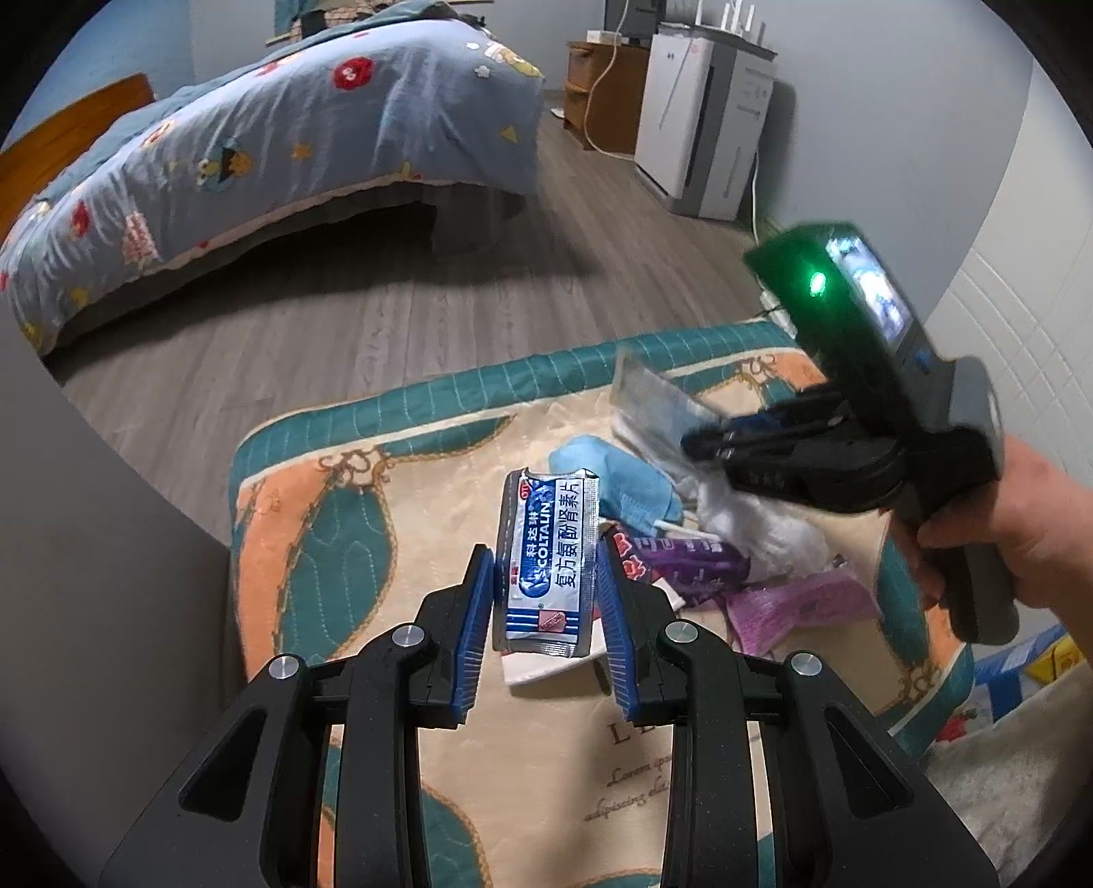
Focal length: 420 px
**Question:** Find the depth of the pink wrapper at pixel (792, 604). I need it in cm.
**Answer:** The depth is 21.3 cm.

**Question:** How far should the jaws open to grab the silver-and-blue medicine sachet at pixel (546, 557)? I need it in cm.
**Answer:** 2.7 cm wide.

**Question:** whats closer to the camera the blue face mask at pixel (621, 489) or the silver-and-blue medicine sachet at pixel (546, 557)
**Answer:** The silver-and-blue medicine sachet is in front.

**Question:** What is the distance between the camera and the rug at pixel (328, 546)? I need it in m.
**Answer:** The rug at pixel (328, 546) sits about 0.233 m away.

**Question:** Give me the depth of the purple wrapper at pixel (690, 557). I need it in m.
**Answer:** Depth: 0.221 m.

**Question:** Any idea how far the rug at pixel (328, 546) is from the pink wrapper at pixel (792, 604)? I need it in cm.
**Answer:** Straight line: 28.9 cm.

